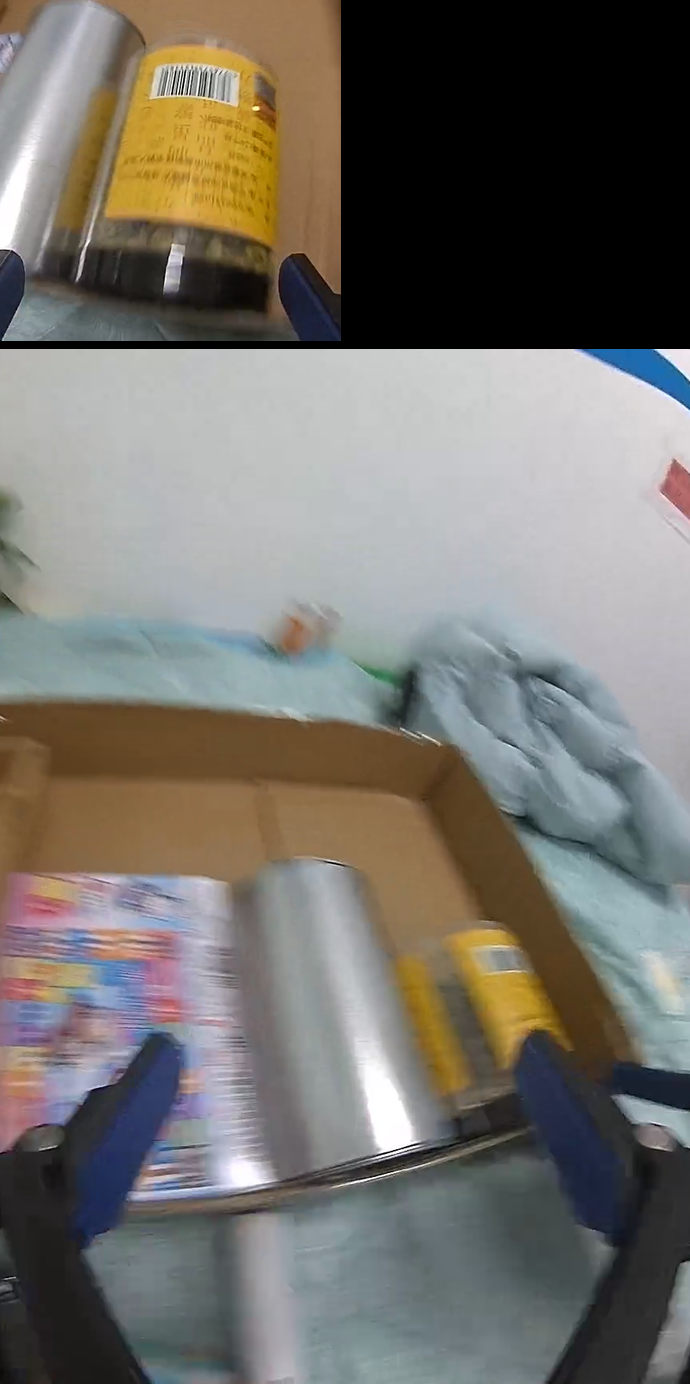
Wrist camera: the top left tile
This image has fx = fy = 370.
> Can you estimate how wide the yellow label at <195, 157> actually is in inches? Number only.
2.3
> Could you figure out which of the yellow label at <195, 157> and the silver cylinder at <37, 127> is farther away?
silver cylinder
